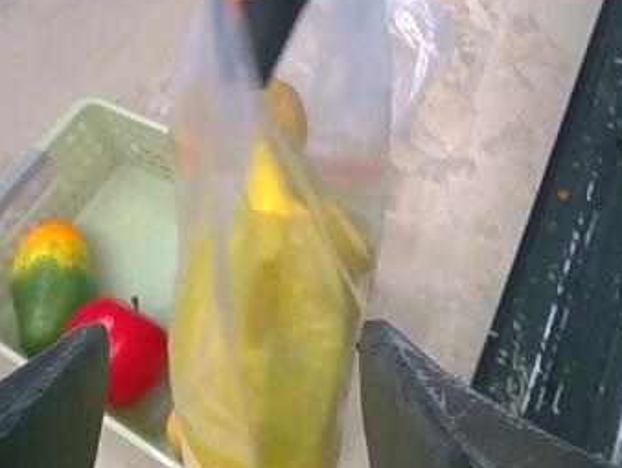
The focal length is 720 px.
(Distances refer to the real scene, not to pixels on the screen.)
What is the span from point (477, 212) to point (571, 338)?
12.1 cm

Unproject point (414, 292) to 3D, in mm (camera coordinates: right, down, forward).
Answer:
(78, 44, 548)

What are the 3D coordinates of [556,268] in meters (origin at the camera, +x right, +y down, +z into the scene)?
(0.181, 0.025, 0.539)

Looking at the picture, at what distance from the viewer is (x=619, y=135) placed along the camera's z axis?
58.6 centimetres

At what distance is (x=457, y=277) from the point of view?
1.799 feet

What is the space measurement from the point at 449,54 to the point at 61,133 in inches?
13.92

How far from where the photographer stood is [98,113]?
595 mm

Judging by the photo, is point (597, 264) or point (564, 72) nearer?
point (597, 264)

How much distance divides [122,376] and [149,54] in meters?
0.378

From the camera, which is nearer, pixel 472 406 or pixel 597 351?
pixel 472 406

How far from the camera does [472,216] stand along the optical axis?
0.573m

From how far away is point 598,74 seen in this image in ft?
2.051

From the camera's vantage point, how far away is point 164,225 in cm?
61.2

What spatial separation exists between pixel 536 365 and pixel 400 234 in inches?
5.63

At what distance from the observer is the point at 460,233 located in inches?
22.34

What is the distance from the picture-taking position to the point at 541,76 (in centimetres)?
63.3

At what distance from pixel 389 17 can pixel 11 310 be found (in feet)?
1.447

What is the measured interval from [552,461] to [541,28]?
648 mm

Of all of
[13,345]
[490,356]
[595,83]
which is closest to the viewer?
[490,356]

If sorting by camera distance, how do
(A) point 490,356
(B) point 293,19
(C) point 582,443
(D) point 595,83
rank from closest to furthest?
1. (B) point 293,19
2. (C) point 582,443
3. (A) point 490,356
4. (D) point 595,83

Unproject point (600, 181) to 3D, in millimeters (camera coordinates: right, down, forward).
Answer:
(226, -41, 570)

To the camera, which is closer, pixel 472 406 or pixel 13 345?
pixel 472 406

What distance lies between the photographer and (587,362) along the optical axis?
497 millimetres
